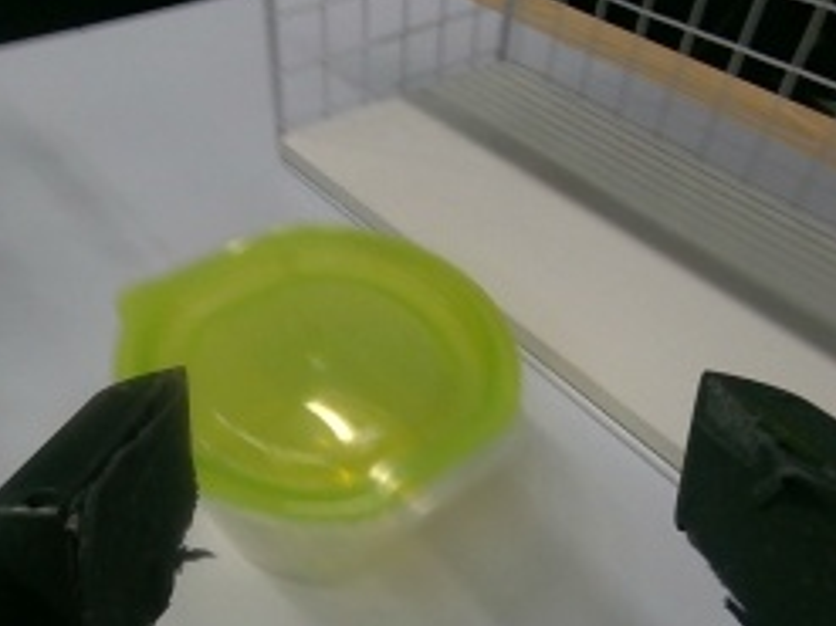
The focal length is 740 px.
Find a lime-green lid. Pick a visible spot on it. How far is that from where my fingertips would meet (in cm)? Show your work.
Where the fingertips would meet: pixel (422, 428), depth ≈ 11.2 cm
Lime-green lid: pixel (336, 340), depth ≈ 20.6 cm
Forward = object depth - fingertip depth = 20.6 - 11.2 = 9.4 cm
Right of the fingertips ≈ -1.7 cm
Down from the fingertips ≈ -1.9 cm
Straight-line distance = √(forward² + right² + down²) = √(9.4² + (-1.7)² + (-1.9)²) = 9.7 cm
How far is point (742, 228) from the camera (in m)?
0.317
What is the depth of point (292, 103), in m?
0.417
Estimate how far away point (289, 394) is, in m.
0.191
